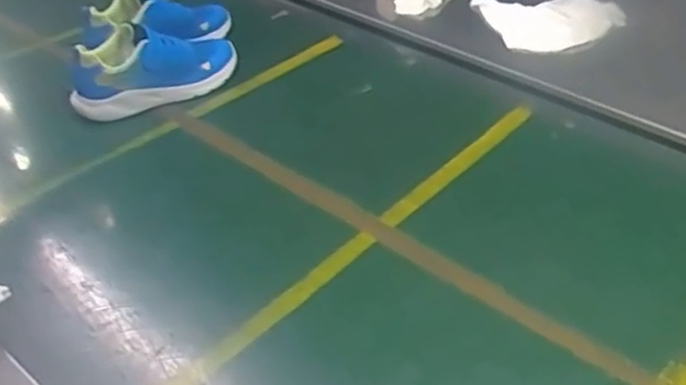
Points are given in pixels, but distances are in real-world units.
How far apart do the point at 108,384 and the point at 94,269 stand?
0.594 feet

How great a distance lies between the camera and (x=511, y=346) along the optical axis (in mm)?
713

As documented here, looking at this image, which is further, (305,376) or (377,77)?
(377,77)

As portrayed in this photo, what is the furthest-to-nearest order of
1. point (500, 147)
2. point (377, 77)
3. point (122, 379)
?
point (377, 77) > point (500, 147) > point (122, 379)

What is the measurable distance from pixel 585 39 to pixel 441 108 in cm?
30.0

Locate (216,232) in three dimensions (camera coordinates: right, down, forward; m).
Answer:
(-0.148, 0.047, 0.863)

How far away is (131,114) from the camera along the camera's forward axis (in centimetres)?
104.2

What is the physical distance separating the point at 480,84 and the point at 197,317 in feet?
1.895

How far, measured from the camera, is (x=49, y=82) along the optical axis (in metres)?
1.148

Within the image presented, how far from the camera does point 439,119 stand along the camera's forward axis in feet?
3.569

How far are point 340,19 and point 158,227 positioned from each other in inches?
23.16

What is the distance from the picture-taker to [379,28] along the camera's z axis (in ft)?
4.101

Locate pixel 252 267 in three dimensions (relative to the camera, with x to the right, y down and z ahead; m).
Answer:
(-0.100, 0.082, 0.810)

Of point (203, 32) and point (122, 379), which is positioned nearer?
point (122, 379)

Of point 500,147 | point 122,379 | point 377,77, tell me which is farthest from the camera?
point 377,77

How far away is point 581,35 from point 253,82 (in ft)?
1.782

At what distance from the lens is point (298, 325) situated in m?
0.733

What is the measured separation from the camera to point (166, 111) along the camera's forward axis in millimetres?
1051

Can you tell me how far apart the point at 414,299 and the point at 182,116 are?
1.517 feet

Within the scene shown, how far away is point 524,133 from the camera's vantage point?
1.007 meters

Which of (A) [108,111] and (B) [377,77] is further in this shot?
(B) [377,77]

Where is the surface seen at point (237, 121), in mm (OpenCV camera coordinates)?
(-155, -105, 1080)

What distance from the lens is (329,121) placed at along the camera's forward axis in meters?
1.102
